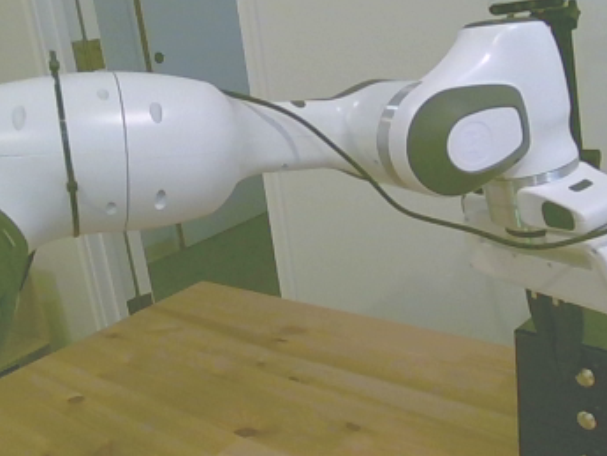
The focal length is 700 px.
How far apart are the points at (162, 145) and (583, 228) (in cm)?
33.3
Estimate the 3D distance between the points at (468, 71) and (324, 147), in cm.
14.4
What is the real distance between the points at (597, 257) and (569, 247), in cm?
3.5
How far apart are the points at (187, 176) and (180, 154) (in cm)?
1.6
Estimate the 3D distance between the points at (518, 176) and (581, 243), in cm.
7.5
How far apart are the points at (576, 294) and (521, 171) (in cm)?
12.1
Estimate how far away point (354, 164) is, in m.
0.630
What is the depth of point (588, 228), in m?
0.546
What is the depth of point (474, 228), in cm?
70.3
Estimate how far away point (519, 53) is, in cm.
55.4
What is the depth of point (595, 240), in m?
0.552
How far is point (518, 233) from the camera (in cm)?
62.3
